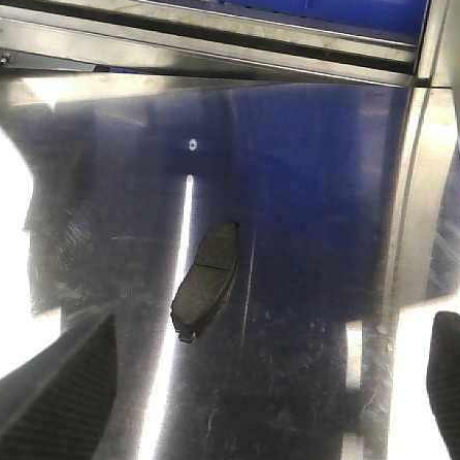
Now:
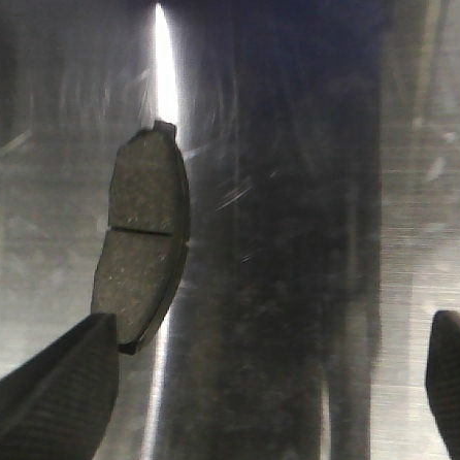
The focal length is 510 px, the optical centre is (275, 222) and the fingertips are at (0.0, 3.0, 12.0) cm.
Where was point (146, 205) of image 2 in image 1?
[218, 254]
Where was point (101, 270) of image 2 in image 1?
[184, 284]
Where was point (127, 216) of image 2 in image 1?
[206, 258]
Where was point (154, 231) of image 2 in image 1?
[219, 267]
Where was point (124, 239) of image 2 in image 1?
[201, 270]
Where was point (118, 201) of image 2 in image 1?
[202, 251]
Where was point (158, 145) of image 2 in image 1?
[231, 228]
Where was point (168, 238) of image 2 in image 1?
[228, 270]
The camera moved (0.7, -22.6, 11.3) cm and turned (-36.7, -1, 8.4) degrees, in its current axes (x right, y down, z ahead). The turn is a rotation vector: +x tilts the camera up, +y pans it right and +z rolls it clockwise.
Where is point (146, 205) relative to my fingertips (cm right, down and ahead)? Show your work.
In image 1: (218, 254)
Lens distortion: small
Corrected for the turn = (218, 254) rotated by (36.7, 1, -8.4) degrees = (196, -99)
Shift in y = -99 - 205 = -304 px
Pixels from centre = -99 - 222 = -321 px
Depth = (focal length · move down - pixels from centre · move ahead) / shift = (510 · (-22.6) - (-321) · 11.3) / (-304) = (-11526 - (-3627.3)) / (-304) = -7898.7 / (-304) = 26.0 cm
Right of the camera = (x - centre x) · depth / focal length = (146 - 275) · 26.0 / 510 = -6.6 cm
Down from the camera = (y - centre y) · depth / focal length = (205 - 222) · 26.0 / 510 = -0.9 cm
Offset = (right, down, depth) - fingertips = (-6.6, -0.9, 26.0) - (0.0, 3.0, 12.0) = (-6.6, -3.9, 14.0) cm
Is that point where the fingertips would close? no
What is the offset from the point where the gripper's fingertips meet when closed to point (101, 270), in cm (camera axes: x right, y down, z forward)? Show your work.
In image 1: (184, 284)
Lens distortion: small
Corrected for the turn = (184, 284) rotated by (36.7, 1, -8.4) degrees = (166, -53)
Shift in y = -53 - 270 = -323 px
Pixels from centre = -53 - 222 = -275 px
Depth = (focal length · move down - pixels from centre · move ahead) / shift = (510 · (-22.6) - (-275) · 11.3) / (-323) = (-11526 - (-3107.5)) / (-323) = -8418.5 / (-323) = 26.1 cm
Right of the camera = (x - centre x) · depth / focal length = (101 - 275) · 26.1 / 510 = -8.9 cm
Down from the camera = (y - centre y) · depth / focal length = (270 - 222) · 26.1 / 510 = 2.5 cm
Offset = (right, down, depth) - fingertips = (-8.9, 2.5, 26.1) - (0.0, 3.0, 12.0) = (-8.9, -0.5, 14.1) cm
Is that point where the fingertips would close? no
